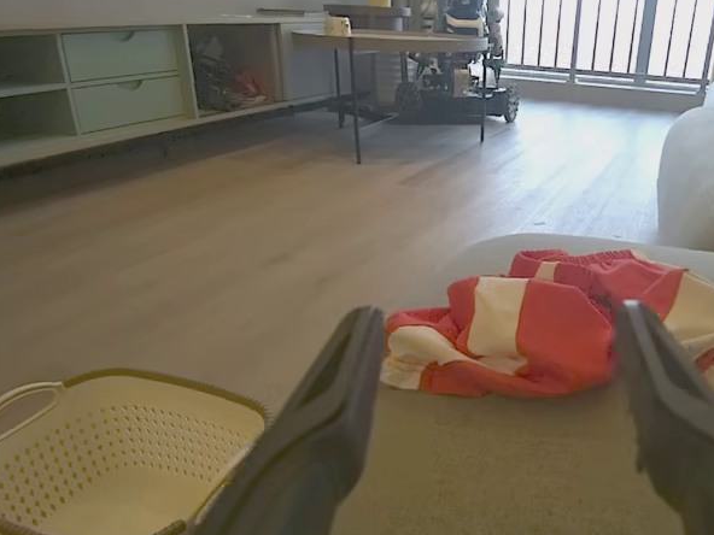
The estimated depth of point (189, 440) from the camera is 0.79 m.
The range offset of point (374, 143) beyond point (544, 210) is 0.86 m.
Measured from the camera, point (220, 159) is 2.48 m away.
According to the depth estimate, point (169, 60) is 2.23 m from the camera.
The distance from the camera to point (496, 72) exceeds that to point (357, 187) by 1.12 m.
